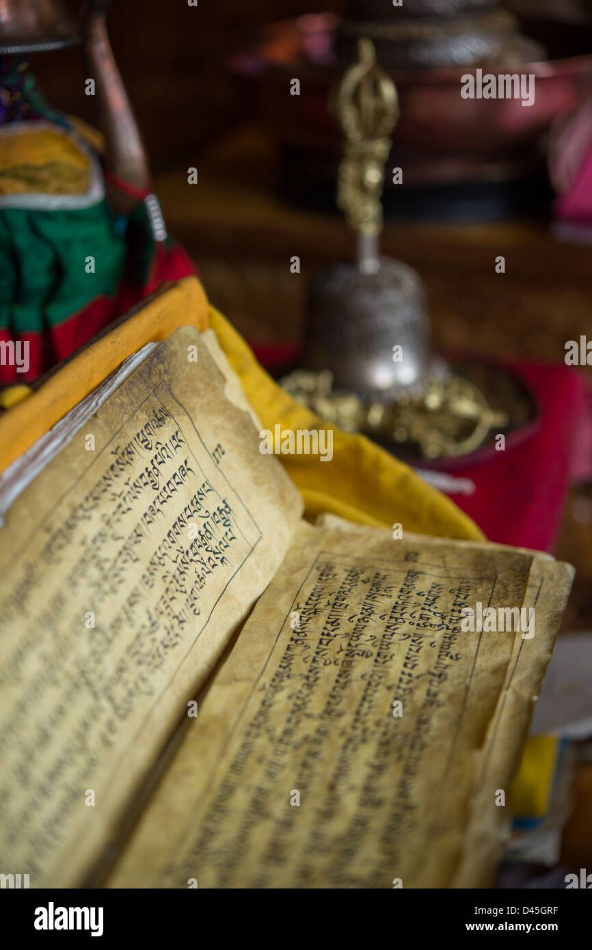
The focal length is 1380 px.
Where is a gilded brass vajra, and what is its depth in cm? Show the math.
Location: (408, 415)
Endpoints: (282, 387), (504, 425)
Span in the image = √((504 − 282)² + (425 − 387)²) = 225 px
Real span ≈ 11.8 cm
Distance from the camera = focal length × real span / span in the image = 1380 × 11.8 / 225 = 72.4 cm
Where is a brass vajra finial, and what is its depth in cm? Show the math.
Location: (365, 139)
Endpoints: (361, 236), (369, 40)
Span in the image = √((369 − 361)² + (236 − 40)²) = 196 px
Real span ≈ 10.1 cm
Distance from the camera = focal length × real span / span in the image = 1380 × 10.1 / 196 = 71.1 cm
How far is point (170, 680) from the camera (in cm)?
48.3
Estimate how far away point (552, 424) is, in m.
0.745
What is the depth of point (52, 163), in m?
0.647
